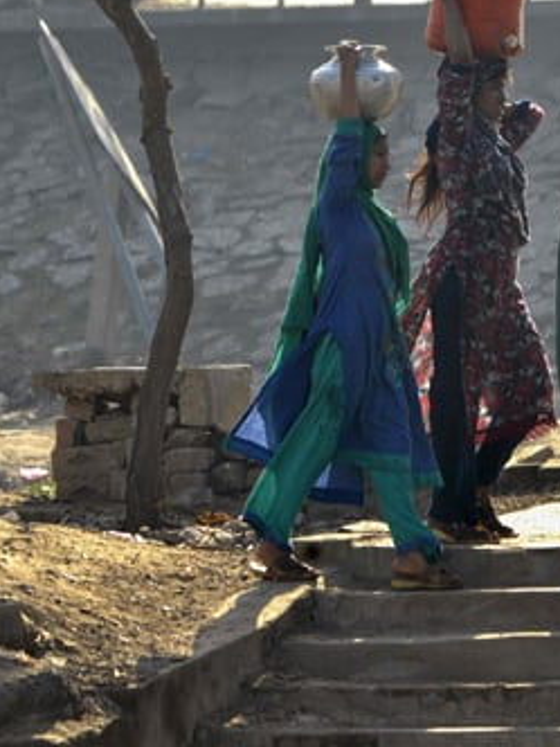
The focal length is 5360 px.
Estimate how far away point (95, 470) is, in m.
21.366
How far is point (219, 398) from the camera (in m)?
21.235
